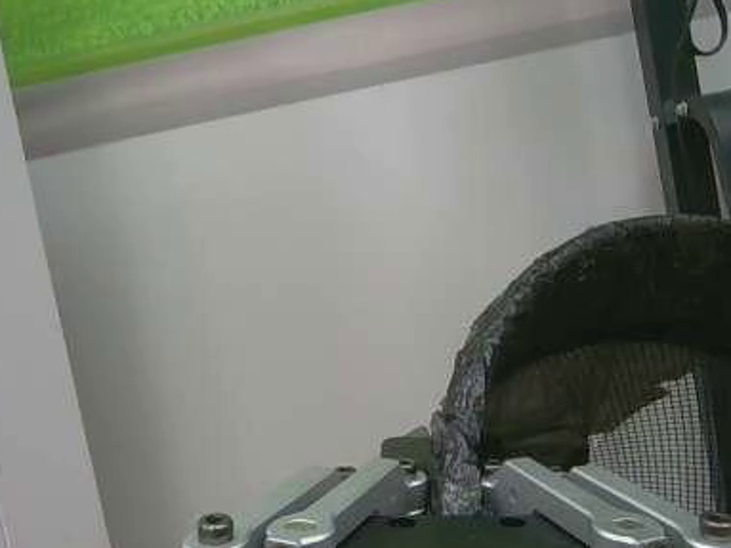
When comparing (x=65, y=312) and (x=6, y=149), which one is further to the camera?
(x=65, y=312)

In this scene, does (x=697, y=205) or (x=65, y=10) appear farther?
(x=65, y=10)

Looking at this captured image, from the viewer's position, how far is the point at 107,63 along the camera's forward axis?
2.927ft

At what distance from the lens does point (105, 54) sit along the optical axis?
35.11 inches

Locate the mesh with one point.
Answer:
(686, 325)

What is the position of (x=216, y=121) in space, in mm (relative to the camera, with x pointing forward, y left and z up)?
(886, 173, 178)

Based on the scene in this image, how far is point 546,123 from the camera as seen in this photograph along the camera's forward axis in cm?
85.1

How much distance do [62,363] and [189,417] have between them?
278 millimetres

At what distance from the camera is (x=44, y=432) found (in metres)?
0.610

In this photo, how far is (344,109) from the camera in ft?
2.860

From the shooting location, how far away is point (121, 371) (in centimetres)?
92.1

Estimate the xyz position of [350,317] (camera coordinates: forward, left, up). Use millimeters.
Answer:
(890, 18, -52)

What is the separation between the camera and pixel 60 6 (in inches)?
35.11

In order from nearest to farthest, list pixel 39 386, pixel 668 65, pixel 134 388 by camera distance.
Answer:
pixel 39 386
pixel 668 65
pixel 134 388

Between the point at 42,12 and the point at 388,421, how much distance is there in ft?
2.061

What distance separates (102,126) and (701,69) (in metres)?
0.696

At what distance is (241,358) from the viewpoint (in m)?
0.906

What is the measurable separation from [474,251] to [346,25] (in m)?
0.297
